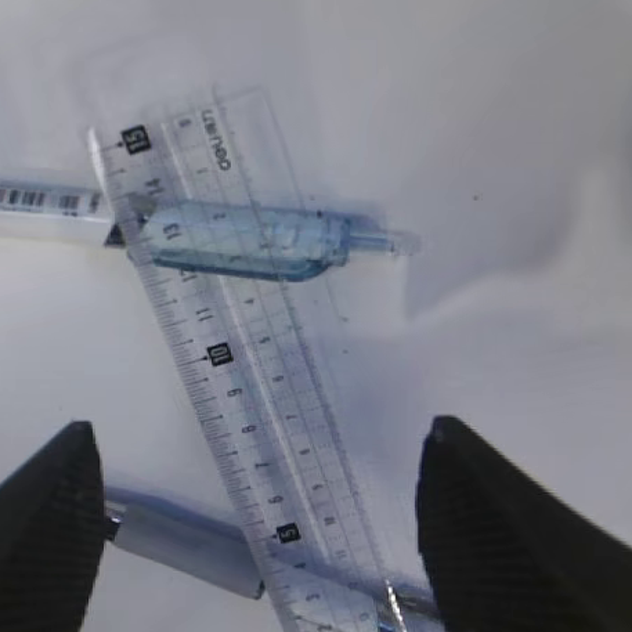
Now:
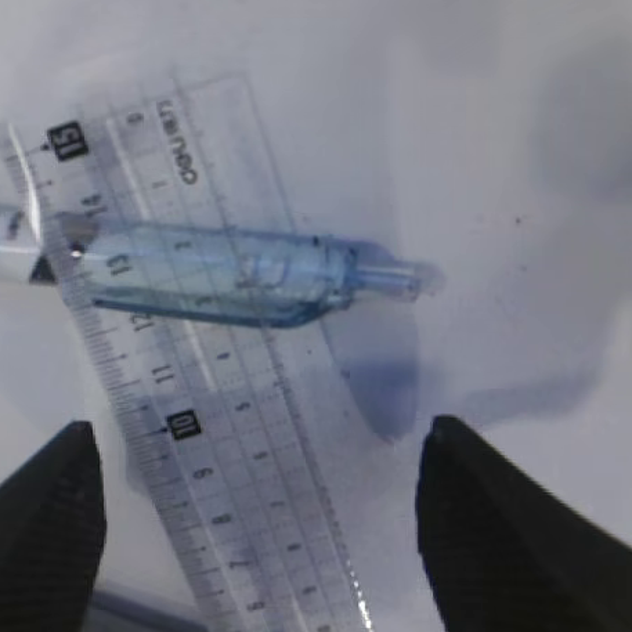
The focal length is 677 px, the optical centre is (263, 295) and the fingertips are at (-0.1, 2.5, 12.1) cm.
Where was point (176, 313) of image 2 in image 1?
[214, 268]
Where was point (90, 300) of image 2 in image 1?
[151, 258]
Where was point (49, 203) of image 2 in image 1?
[121, 186]
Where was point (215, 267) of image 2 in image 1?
[243, 233]
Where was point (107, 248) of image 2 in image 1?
[163, 219]
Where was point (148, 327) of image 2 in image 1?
[193, 278]
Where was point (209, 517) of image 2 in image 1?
[239, 428]
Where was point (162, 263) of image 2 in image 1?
[204, 230]
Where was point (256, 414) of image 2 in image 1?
[275, 346]
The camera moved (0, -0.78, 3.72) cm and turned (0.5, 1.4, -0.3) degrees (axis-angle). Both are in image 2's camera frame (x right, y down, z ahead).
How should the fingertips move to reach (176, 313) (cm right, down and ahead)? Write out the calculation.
In image 1: (214, 268)
Lens distortion: small
Corrected for the turn = (214, 268) rotated by (-0.5, -1.4, 0.3) degrees = (197, 274)
Shift in y = 274 - 313 = -39 px
Pixels from centre = 274 - 295 = -21 px
Depth = (focal length * move down - pixels from centre * move ahead) / shift = (677 * (-0.78) - (-21) * 3.72) / (-39) = (-528.06 - (-78.12)) / (-39) = -449.94 / (-39) = 11.5 cm
Right of the camera = (x - centre x) * depth / focal length = (176 - 263) * 11.5 / 677 = -1.5 cm
Down from the camera = (y - centre y) * depth / focal length = (313 - 295) * 11.5 / 677 = 0.3 cm
Offset = (right, down, depth) - fingertips = (-1.5, 0.3, 11.5) - (-0.1, 2.5, 12.1) = (-1.4, -2.2, -0.6) cm
Between the fingers? no
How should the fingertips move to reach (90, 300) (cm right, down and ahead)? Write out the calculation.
In image 1: (151, 258)
Lens distortion: small
Corrected for the turn = (151, 258) rotated by (-0.5, -1.4, 0.3) degrees = (134, 263)
Shift in x = 134 - 90 = 44 px
Pixels from centre = 134 - 263 = -129 px
Depth = (focal length * move right - pixels from centre * move ahead) / shift = (677 * 0 - (-129) * 3.72) / 44 = (0 - (-479.88)) / 44 = 479.88 / 44 = 10.9 cm
Right of the camera = (x - centre x) * depth / focal length = (90 - 263) * 10.9 / 677 = -2.8 cm
Down from the camera = (y - centre y) * depth / focal length = (300 - 295) * 10.9 / 677 = 0.1 cm
Offset = (right, down, depth) - fingertips = (-2.8, 0.1, 10.9) - (-0.1, 2.5, 12.1) = (-2.7, -2.4, -1.2) cm
Between the fingers? no
